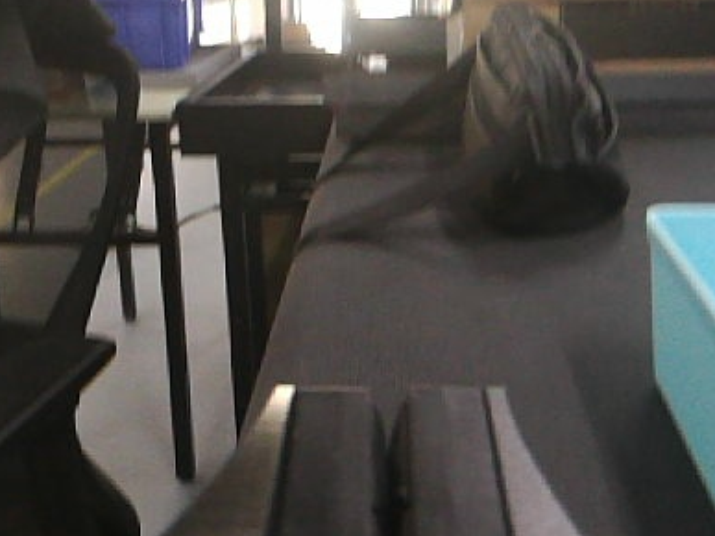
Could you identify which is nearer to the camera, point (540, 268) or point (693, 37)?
point (540, 268)

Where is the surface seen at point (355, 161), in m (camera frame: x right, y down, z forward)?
(-0.002, -0.120, 1.023)

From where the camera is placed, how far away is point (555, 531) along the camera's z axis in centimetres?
8.8

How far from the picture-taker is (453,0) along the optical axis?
1.10 m

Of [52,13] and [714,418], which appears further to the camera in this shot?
[52,13]

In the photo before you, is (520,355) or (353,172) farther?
(353,172)

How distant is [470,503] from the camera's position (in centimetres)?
9.1

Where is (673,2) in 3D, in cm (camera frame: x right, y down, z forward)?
(39.3, -33.0, 111.0)

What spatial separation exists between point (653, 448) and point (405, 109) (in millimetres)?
653

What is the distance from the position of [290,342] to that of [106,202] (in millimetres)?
618

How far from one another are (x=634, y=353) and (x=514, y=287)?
0.403 feet

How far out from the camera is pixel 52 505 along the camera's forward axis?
34.22 inches

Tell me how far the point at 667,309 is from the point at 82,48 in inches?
33.09

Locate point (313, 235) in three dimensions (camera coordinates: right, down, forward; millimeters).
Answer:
(-39, -28, 795)

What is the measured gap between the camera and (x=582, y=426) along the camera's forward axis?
48.8 centimetres

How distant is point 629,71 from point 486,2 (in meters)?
0.20

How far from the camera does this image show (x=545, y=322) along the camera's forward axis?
1.995ft

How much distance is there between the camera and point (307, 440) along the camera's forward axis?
0.335ft

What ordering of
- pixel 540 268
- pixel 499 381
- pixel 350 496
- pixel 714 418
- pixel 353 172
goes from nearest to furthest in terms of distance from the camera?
pixel 350 496 < pixel 714 418 < pixel 499 381 < pixel 540 268 < pixel 353 172

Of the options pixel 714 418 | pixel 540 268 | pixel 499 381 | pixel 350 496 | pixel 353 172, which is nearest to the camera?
pixel 350 496

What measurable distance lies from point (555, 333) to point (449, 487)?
51.3 cm

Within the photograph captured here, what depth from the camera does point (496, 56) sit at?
846 millimetres

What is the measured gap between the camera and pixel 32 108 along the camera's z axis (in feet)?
3.61
